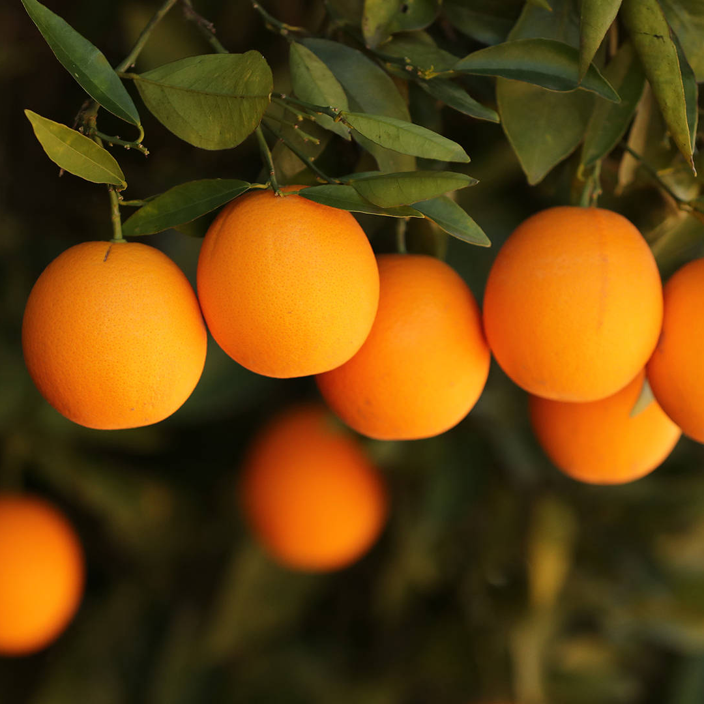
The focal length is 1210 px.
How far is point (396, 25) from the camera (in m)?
0.50
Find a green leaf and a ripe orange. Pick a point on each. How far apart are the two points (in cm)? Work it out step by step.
Green leaf: at (537, 65), depth: about 48.0 cm
Ripe orange: at (572, 304), depth: about 48.5 cm
Offset across the image: about 9.6 cm
Depth offset = 48.5 - 48.0 = 0.5 cm
Straight-line distance = sqrt(offset across the image^2 + depth offset^2) = sqrt(9.6^2 + 0.5^2) = 9.6 cm
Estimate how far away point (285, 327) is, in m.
0.46
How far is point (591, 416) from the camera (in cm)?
55.0
